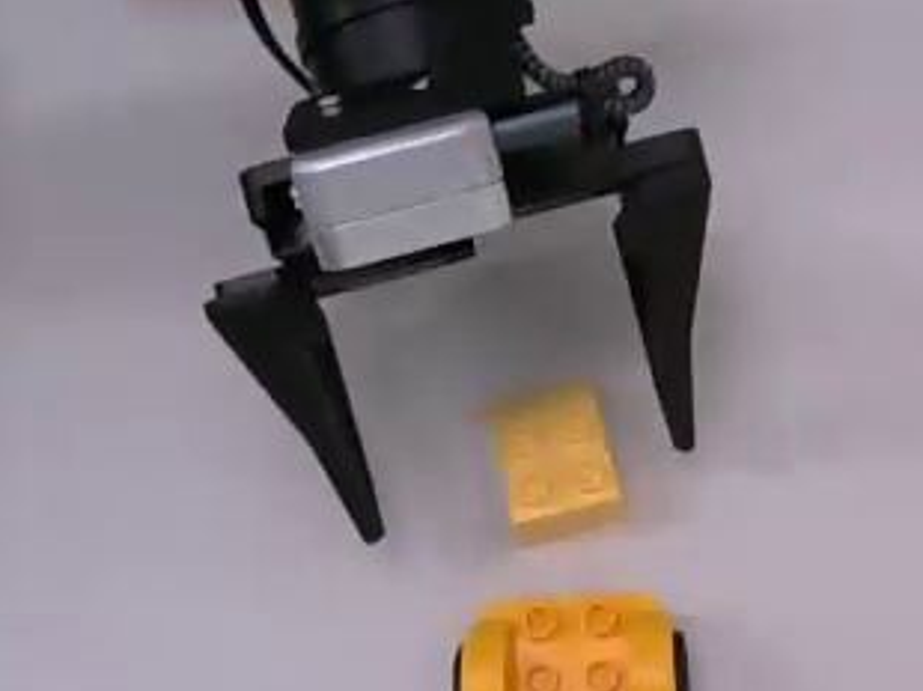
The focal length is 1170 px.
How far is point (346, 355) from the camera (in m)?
0.380
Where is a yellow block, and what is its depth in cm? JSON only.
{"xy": [555, 445], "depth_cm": 34.1}
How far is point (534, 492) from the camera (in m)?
0.334
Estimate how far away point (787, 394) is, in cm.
36.1
